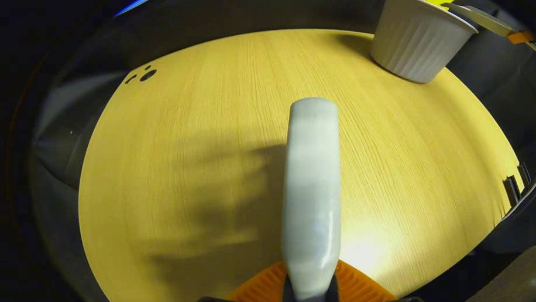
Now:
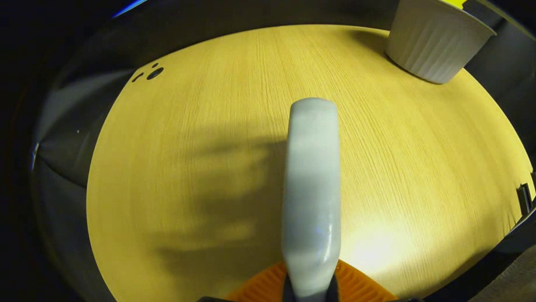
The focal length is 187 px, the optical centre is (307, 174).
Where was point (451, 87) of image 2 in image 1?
[433, 85]
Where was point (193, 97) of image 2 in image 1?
[186, 96]
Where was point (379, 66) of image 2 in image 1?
[363, 68]
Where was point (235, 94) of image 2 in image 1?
[226, 93]
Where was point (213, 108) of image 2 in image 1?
[205, 107]
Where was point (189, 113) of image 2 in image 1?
[182, 112]
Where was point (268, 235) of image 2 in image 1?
[259, 225]
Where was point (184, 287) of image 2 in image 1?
[176, 282]
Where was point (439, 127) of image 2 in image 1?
[421, 123]
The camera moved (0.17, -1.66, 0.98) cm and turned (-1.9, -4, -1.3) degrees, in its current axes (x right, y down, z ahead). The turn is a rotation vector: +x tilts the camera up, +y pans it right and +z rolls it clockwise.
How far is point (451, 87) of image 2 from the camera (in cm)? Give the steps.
In image 1: (433, 85)
Lens distortion: too large to triangulate
Depth by eye ≈ 27.5 cm
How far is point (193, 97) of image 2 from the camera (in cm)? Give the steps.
In image 1: (186, 96)
Lens distortion: too large to triangulate
Depth by eye ≈ 22.0 cm
